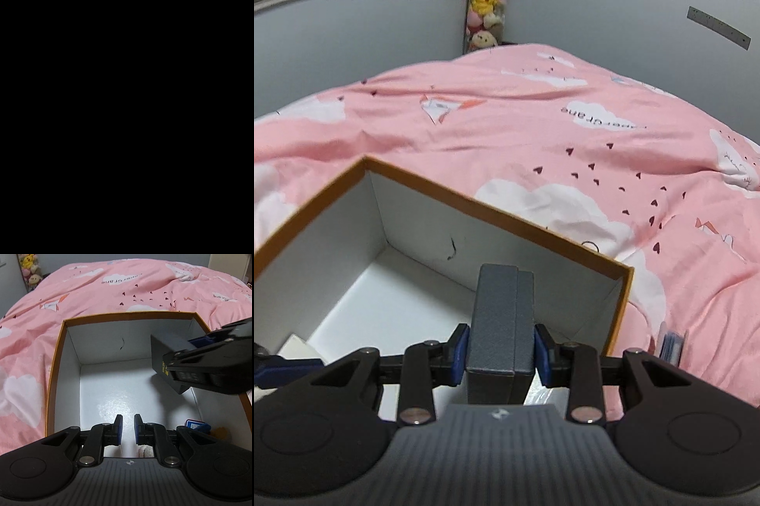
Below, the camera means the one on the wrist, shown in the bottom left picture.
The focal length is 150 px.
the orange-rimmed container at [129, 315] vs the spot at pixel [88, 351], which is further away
The spot at pixel [88, 351]
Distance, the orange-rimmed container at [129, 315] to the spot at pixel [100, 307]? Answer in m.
Around 0.17 m
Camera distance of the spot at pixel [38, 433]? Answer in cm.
Around 18 cm
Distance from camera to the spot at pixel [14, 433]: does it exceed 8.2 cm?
Yes
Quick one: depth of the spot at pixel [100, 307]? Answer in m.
Around 0.33 m
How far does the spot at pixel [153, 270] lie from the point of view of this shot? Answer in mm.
Around 511 mm
